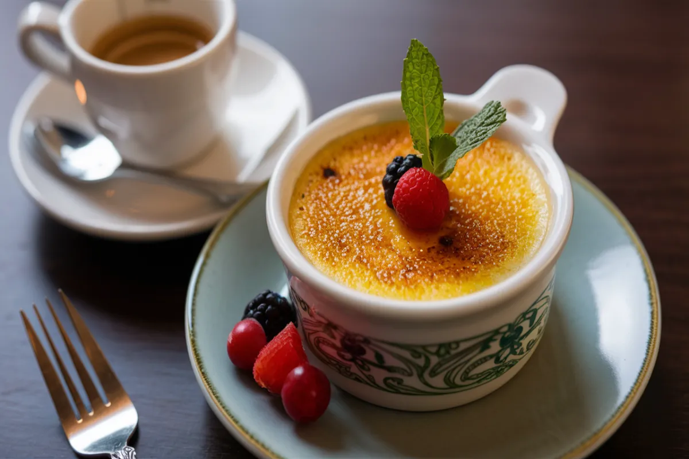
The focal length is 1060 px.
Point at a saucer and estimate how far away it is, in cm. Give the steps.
Location: (154, 203)
Edge pixels: (31, 195), (309, 109)
Size in the image = √((309 - 31)² + (195 - 109)²) = 291 px
Real size ≈ 11.7 cm
Distance from the camera = focal length × real size / size in the image = 1060 × 11.7 / 291 = 42.6 cm
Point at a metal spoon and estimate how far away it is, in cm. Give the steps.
Location: (111, 165)
Edge pixels: (27, 138), (252, 190)
Size in the image = √((252 - 27)² + (190 - 138)²) = 231 px
Real size ≈ 9.2 cm
Distance from the camera = focal length × real size / size in the image = 1060 × 9.2 / 231 = 42.2 cm
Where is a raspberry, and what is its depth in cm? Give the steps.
Location: (279, 359)
Edge pixels: (262, 386), (296, 328)
Size in the image = √((296 - 262)² + (386 - 328)²) = 67 px
Real size ≈ 2.0 cm
Distance from the camera = focal length × real size / size in the image = 1060 × 2.0 / 67 = 31.6 cm
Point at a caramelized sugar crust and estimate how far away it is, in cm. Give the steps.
Location: (400, 251)
Edge pixels: (289, 214), (547, 222)
Size in the image = √((547 - 289)² + (222 - 214)²) = 258 px
Real size ≈ 7.9 cm
Distance from the camera = focal length × real size / size in the image = 1060 × 7.9 / 258 = 32.5 cm
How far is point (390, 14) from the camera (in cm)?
50.4
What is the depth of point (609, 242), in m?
0.348
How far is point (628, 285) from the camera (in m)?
0.334
